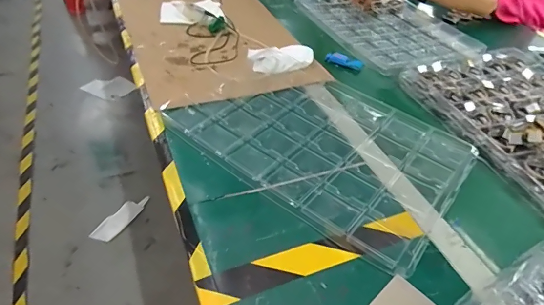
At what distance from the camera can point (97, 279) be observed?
1211 millimetres

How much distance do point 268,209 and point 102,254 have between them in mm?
963

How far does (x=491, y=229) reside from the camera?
57.6 centimetres

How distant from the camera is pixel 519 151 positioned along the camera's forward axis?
0.627 meters

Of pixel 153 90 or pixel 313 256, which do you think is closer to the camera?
pixel 313 256

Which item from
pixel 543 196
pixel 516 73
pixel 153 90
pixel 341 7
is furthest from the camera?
pixel 341 7

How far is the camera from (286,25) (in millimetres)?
1226

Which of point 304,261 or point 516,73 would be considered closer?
point 304,261

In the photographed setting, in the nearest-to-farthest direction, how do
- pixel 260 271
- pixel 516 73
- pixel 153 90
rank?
pixel 260 271 < pixel 153 90 < pixel 516 73

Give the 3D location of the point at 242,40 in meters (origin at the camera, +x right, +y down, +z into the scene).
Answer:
(-0.064, -0.247, 0.839)

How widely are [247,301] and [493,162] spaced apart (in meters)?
0.460

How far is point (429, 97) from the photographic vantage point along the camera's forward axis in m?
0.737

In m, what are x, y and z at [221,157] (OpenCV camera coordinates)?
(-0.076, 0.007, 0.577)

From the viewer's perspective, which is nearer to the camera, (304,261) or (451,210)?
(304,261)

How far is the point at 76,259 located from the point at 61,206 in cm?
23.7

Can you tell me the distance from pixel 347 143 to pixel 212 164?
21.9 cm

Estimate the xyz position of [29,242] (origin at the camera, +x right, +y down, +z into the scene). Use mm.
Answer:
(-796, 295, 1250)

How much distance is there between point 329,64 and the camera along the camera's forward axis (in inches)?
32.82

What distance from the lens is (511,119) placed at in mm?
695

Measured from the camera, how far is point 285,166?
566mm

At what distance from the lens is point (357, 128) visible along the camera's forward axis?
0.649 m

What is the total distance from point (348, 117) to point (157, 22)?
53.9 centimetres

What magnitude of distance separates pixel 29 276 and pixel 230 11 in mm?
998
